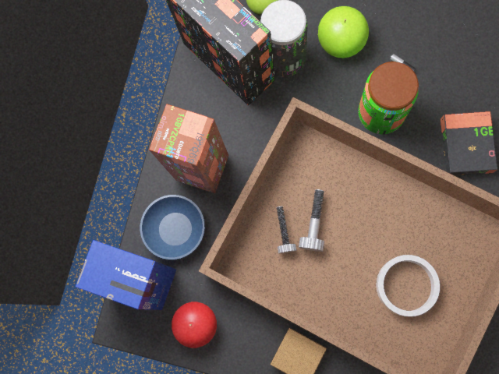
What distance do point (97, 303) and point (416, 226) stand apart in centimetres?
100.5

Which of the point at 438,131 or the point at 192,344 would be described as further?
the point at 438,131

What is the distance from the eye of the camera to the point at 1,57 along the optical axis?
118.0cm

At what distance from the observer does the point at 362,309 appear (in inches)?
40.49

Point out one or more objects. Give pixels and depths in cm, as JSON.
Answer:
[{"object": "bolt", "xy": [314, 226], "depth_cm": 103.0}]

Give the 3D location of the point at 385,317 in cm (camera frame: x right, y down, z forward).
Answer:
(20.8, 20.0, 102.4)

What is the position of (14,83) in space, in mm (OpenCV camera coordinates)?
(-439, -193, 1249)

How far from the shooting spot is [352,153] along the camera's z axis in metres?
1.075

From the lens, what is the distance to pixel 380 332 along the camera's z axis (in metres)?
1.020

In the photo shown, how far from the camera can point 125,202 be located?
1.809 m

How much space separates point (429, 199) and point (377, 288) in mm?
166

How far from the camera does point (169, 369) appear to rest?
5.641 ft

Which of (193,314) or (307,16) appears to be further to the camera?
(307,16)

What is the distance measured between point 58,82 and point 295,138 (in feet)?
2.018

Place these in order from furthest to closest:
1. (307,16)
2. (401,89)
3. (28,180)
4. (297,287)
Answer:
(28,180) > (307,16) > (297,287) > (401,89)

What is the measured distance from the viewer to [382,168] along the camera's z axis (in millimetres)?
1067

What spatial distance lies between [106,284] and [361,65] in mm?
542

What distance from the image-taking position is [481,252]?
1033 mm
